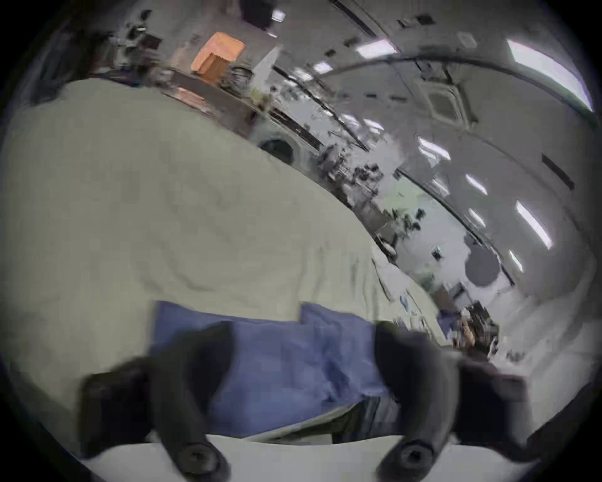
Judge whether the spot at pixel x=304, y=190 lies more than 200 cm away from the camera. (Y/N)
N
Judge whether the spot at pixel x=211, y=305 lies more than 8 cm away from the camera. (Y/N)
Y
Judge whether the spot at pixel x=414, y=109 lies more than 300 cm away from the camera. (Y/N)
Y
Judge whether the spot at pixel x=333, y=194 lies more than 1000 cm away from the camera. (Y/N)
N
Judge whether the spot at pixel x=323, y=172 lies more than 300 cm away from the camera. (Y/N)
Y
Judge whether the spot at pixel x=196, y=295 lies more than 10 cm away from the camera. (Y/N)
Y
